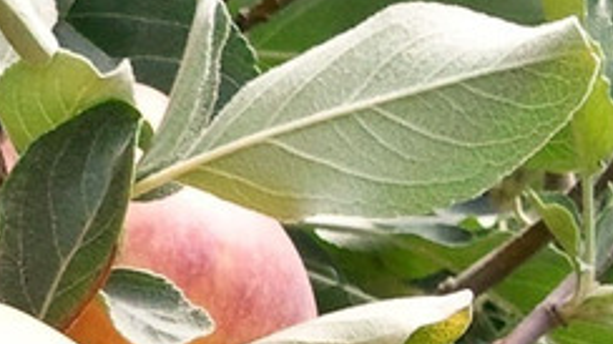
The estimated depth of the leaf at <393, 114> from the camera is 43.9 centimeters.
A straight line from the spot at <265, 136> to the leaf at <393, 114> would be 2.1 centimeters long.
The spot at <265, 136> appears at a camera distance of 43.9 centimeters.
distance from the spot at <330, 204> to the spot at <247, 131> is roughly 1.8 centimeters
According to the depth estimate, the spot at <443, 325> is 44.9 centimeters from the camera.
